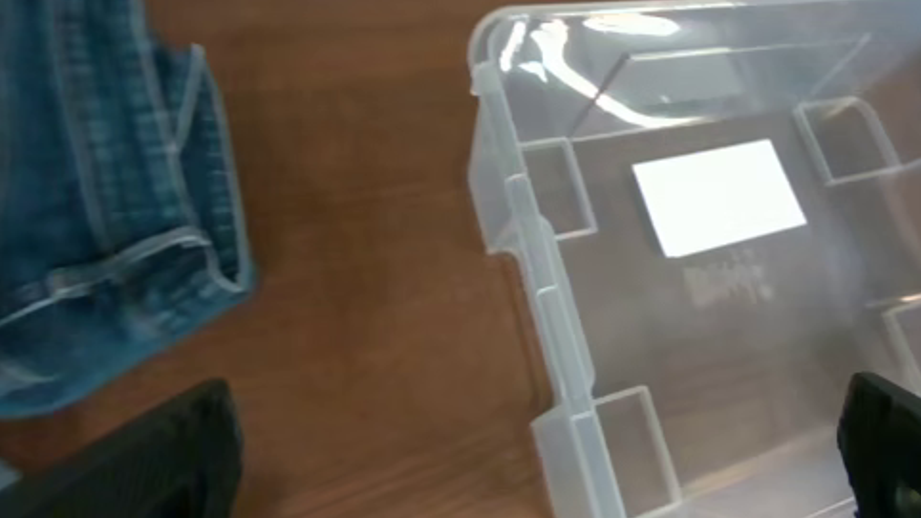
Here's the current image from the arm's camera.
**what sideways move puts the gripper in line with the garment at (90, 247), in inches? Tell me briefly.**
Should be 8.1 inches left.

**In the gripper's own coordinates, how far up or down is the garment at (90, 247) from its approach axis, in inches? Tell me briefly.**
It's 2.9 inches down in the gripper's frame.

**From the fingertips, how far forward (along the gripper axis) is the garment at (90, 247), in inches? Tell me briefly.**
6.6 inches more.

